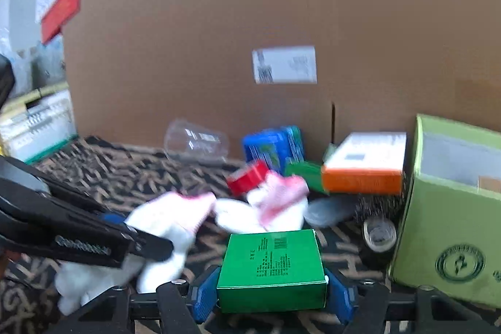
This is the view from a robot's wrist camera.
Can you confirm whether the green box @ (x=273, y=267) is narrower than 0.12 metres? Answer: yes
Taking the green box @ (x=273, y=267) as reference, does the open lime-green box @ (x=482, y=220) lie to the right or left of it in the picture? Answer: right
